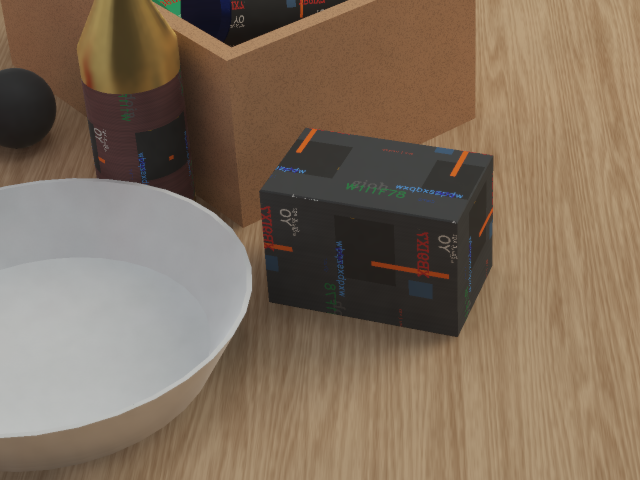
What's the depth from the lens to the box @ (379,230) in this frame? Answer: ~88.6 cm
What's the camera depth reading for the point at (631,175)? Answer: ~103.9 cm
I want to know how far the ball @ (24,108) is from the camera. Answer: ~107.4 cm
